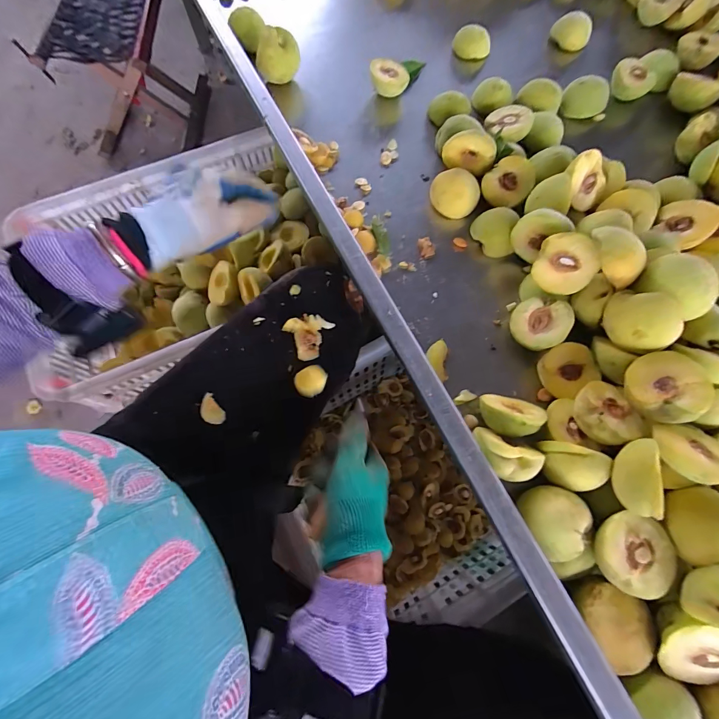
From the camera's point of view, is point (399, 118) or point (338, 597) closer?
point (338, 597)

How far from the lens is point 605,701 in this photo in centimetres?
24.3

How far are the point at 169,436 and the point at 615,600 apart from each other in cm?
43.4

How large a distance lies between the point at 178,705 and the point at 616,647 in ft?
1.009

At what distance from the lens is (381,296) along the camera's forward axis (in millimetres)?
332

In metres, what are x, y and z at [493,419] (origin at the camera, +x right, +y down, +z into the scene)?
(0.118, 0.053, 0.316)

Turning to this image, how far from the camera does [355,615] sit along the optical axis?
248 mm

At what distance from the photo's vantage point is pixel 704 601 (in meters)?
0.259

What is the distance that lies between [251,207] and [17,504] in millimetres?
272

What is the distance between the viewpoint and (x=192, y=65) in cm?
105.0

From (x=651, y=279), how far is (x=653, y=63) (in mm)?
376

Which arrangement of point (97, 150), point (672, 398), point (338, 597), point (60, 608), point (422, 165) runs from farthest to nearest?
point (97, 150), point (422, 165), point (672, 398), point (338, 597), point (60, 608)

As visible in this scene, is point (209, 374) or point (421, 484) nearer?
point (209, 374)

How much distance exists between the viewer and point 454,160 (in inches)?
16.78

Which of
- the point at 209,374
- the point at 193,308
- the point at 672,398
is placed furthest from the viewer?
the point at 193,308

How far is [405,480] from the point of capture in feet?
1.970

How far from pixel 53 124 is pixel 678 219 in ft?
4.580

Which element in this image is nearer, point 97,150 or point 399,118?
point 399,118

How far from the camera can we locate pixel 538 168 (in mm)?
403

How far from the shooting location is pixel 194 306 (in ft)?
1.710

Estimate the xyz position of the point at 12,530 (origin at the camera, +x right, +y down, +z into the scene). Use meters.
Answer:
(-0.153, 0.076, 0.158)

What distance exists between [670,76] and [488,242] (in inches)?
14.69

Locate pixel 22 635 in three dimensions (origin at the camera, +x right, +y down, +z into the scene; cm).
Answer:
(-13.5, 11.1, 14.4)
